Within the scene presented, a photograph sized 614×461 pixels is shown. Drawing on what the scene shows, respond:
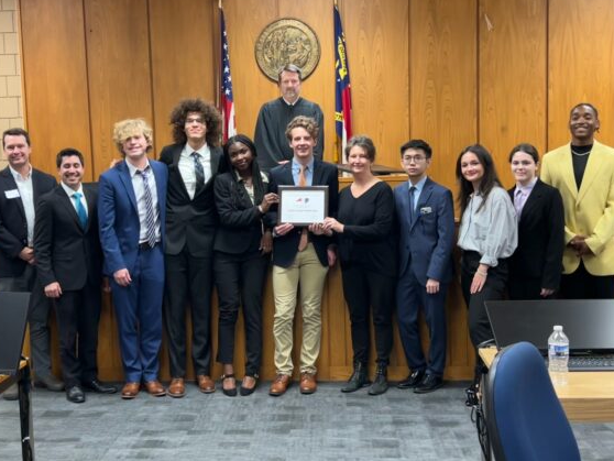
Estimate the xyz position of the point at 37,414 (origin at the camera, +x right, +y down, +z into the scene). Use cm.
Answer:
(-157, 107, 426)

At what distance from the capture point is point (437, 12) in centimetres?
649

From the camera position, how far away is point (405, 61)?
21.5ft

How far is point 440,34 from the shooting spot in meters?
6.51

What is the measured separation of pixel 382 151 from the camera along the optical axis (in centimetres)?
667

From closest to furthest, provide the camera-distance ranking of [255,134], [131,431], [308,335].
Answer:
[131,431] → [308,335] → [255,134]

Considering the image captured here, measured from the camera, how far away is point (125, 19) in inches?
259

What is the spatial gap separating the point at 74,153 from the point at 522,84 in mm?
3986

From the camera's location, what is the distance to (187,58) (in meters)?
6.63

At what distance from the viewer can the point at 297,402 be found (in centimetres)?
442

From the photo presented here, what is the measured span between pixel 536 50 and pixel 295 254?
3.29m

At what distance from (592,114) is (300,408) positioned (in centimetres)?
247

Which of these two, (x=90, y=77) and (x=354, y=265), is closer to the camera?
(x=354, y=265)

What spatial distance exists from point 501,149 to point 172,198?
3321mm

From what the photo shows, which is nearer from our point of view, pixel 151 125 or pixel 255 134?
pixel 255 134

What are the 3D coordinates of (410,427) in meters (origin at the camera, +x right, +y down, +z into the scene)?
(0.56, 1.06, 3.94)

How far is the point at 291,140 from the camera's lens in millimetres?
4530

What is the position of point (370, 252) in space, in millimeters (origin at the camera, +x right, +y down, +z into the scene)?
(390, 136, 4535)

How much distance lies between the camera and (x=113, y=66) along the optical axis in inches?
260

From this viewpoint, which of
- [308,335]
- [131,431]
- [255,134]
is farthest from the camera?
[255,134]

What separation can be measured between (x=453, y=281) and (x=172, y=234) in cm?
180

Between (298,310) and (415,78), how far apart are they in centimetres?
281

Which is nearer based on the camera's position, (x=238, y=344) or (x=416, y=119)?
(x=238, y=344)
